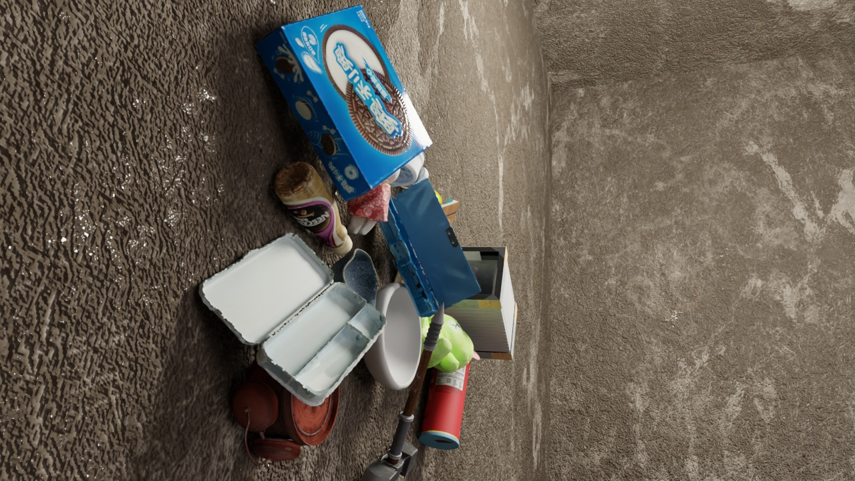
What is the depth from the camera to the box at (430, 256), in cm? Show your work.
Edge pixels: (400, 191), (453, 304)
True size parallel to the image plane: about 21.4 cm
Apparent size = sqrt((453 - 400)^2 + (304 - 191)^2) = 125 px
Focal length: about 610 px
Distance from the camera = focal length * true size / apparent size = 610 * 21.4 / 125 = 104.4 cm
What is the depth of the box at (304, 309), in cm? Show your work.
Edge pixels: (215, 273), (338, 386)
True size parallel to the image plane: about 20.1 cm
Apparent size = sqrt((338 - 215)^2 + (386 - 273)^2) = 167 px
Distance from the camera = focal length * true size / apparent size = 610 * 20.1 / 167 = 73.4 cm
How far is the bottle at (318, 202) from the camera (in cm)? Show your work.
Edge pixels: (284, 166), (344, 254)
True size parallel to the image plane: about 14.8 cm
Apparent size = sqrt((344 - 284)^2 + (254 - 166)^2) = 107 px
Distance from the camera = focal length * true size / apparent size = 610 * 14.8 / 107 = 84.4 cm
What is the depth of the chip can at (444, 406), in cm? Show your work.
Edge pixels: (448, 372), (437, 448)
True size parallel to the image plane: about 16.0 cm
Apparent size = sqrt((448 - 437)^2 + (448 - 372)^2) = 77 px
Distance from the camera = focal length * true size / apparent size = 610 * 16.0 / 77 = 126.8 cm
